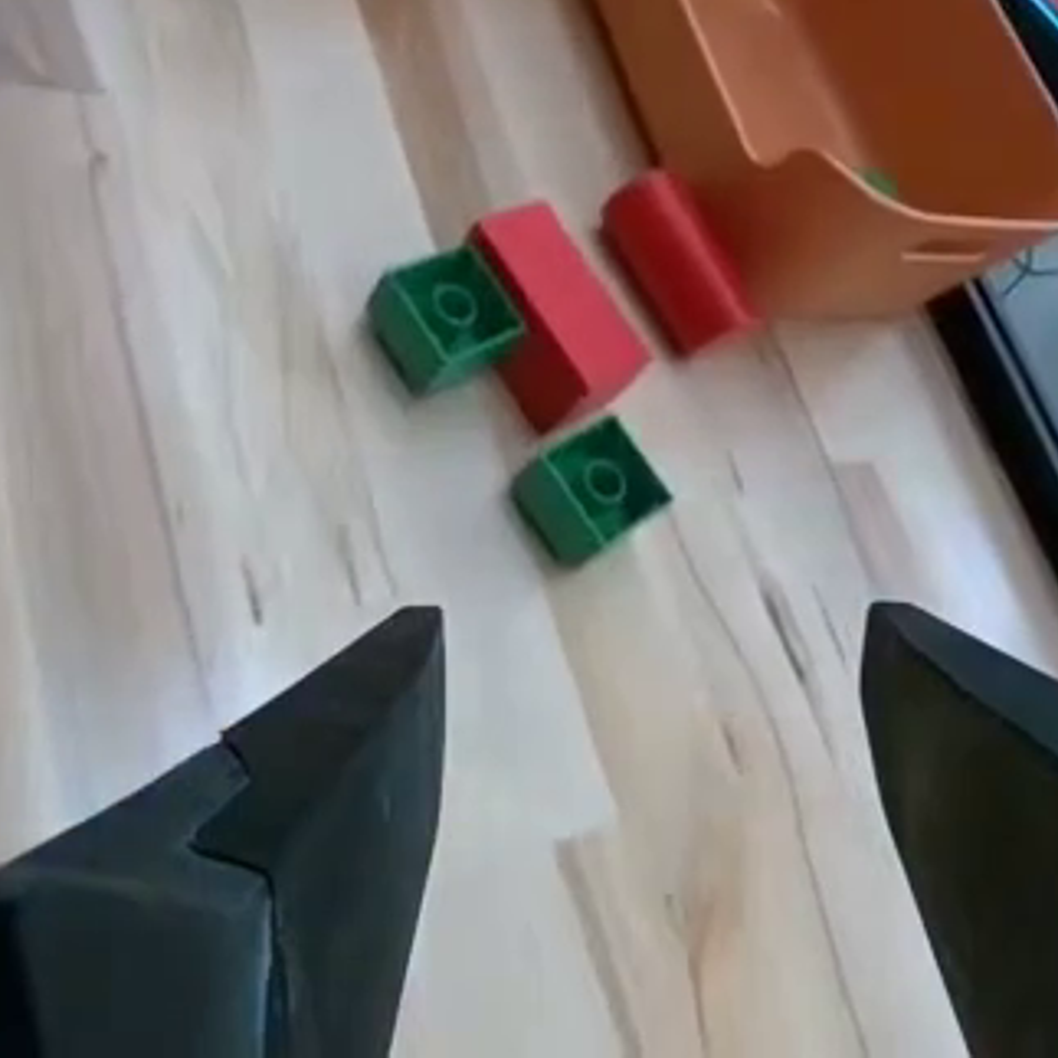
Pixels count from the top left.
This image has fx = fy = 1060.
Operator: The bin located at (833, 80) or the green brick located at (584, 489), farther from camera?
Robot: The bin
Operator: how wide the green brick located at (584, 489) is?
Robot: 1.5 inches
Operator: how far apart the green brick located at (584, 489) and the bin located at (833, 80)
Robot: 11.0 inches
